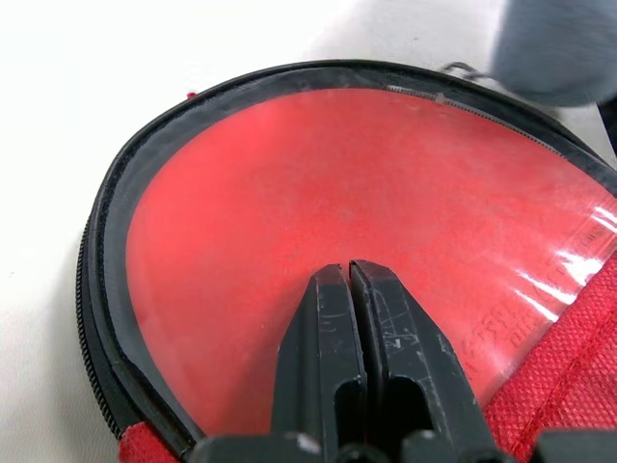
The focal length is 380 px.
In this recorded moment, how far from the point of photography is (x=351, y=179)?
134 millimetres

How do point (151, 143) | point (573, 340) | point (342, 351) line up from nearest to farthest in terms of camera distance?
point (342, 351) < point (573, 340) < point (151, 143)

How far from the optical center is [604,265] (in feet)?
0.381

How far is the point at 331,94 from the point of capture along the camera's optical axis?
16.4 cm

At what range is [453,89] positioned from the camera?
16.7cm

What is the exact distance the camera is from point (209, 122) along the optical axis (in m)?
0.148

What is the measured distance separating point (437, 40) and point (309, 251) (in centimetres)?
18.5

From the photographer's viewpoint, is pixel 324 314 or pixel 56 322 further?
pixel 56 322

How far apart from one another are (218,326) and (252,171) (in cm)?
5.8

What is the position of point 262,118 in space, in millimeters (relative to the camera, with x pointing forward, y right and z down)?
(152, -18, -46)

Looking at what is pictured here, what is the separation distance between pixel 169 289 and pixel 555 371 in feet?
0.330

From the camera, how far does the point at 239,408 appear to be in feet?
0.274

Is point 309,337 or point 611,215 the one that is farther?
point 611,215

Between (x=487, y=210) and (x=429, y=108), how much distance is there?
5.6 centimetres

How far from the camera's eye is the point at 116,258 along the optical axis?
10.5 centimetres

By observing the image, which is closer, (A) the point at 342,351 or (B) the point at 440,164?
(A) the point at 342,351

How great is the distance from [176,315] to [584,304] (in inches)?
4.41

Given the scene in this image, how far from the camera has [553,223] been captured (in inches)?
4.94

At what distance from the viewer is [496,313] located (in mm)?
105

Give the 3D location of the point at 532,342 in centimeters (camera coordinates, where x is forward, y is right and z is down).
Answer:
(10.0, 5.9, 2.9)

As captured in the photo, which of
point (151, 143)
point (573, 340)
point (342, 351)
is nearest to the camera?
point (342, 351)

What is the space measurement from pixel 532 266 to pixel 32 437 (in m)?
0.144

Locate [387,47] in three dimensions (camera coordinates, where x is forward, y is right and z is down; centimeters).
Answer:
(22.5, 4.7, -11.1)
